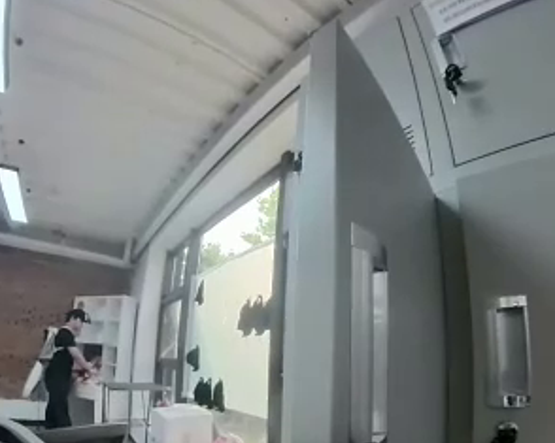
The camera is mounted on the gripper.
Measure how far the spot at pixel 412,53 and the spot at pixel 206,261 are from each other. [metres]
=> Roughly 2.694 m
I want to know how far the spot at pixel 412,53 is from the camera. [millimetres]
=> Roughly 468 mm
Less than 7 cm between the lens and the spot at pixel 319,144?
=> No
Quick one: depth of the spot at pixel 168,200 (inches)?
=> Roughly 120.1 in
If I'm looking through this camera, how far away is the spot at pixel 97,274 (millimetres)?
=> Roughly 3790 mm
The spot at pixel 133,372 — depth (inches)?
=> Roughly 120.9 in
